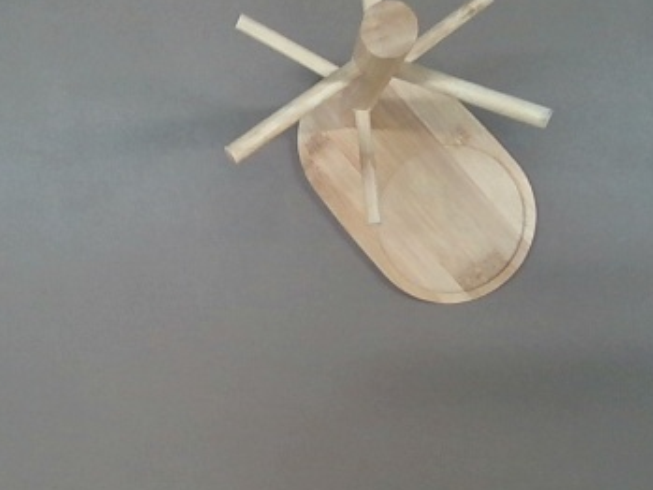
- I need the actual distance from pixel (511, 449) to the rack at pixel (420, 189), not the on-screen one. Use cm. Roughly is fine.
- 24 centimetres
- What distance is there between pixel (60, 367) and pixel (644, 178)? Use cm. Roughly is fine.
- 51 centimetres
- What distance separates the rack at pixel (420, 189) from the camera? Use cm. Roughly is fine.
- 60 centimetres
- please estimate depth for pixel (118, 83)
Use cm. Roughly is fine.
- 60 centimetres
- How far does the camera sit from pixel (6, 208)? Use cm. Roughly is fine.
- 60 centimetres
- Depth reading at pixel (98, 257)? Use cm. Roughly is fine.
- 61 centimetres
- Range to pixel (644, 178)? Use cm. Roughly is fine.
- 61 centimetres
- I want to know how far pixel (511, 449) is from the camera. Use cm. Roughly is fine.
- 62 centimetres
